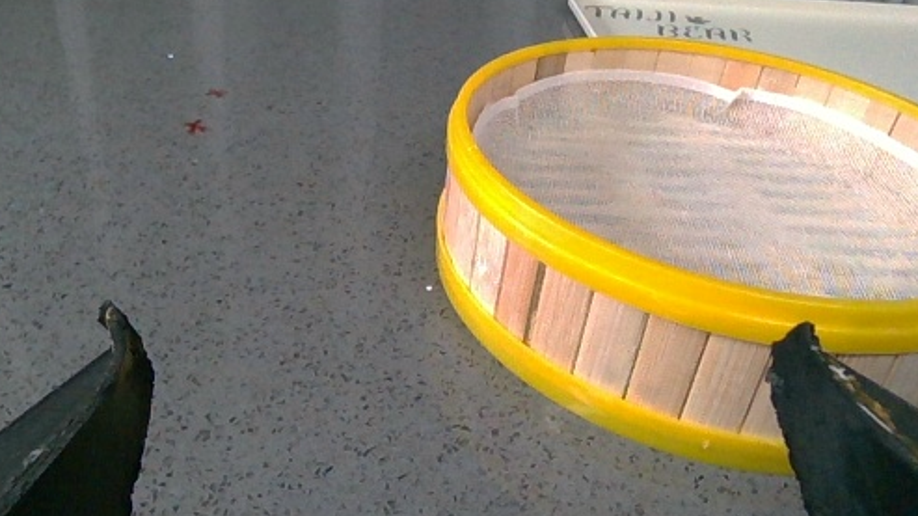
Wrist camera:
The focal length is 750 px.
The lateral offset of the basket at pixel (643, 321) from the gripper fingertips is 3 in to the right.
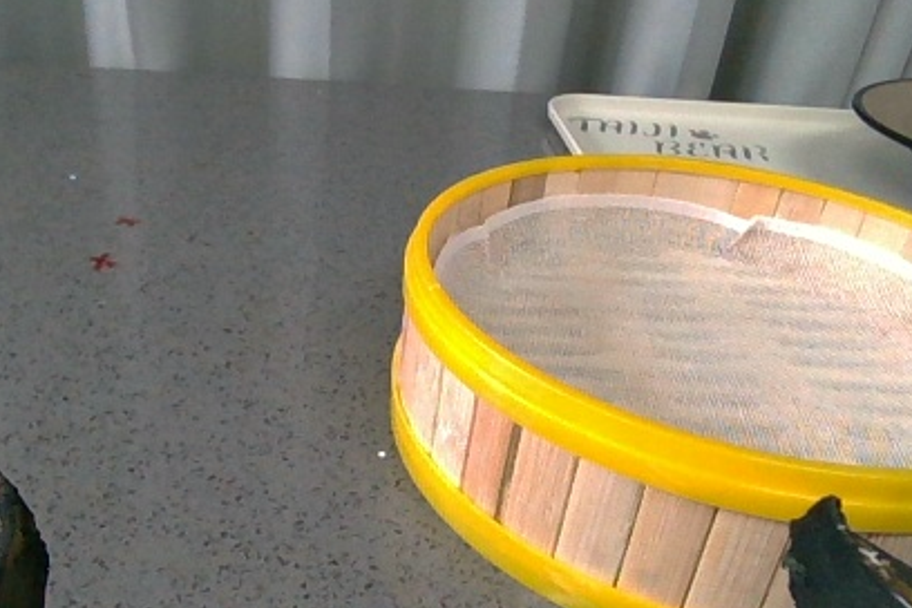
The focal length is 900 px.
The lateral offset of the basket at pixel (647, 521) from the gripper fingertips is 3 in to the right.
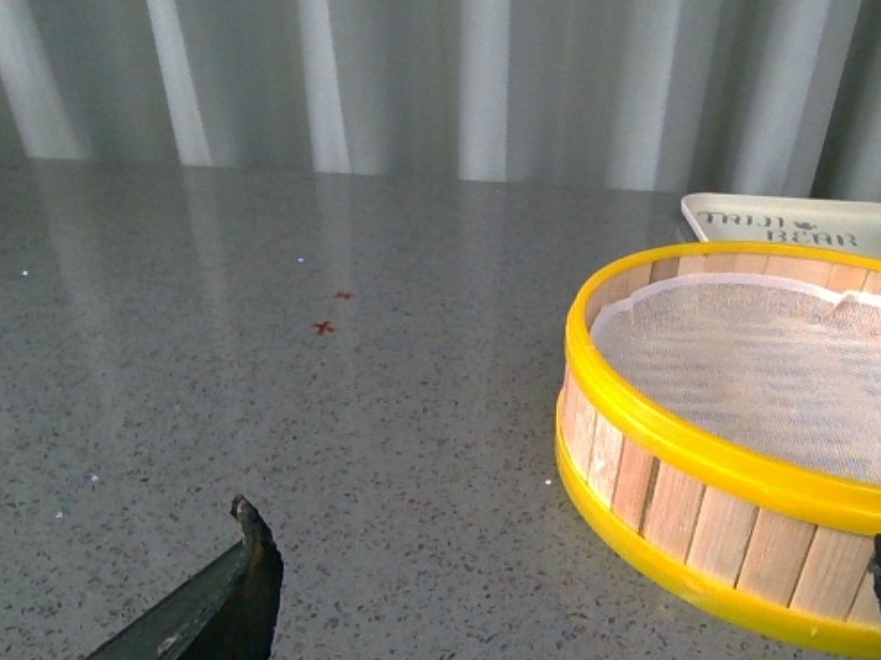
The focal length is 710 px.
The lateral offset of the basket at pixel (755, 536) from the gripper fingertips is 3 in to the right.
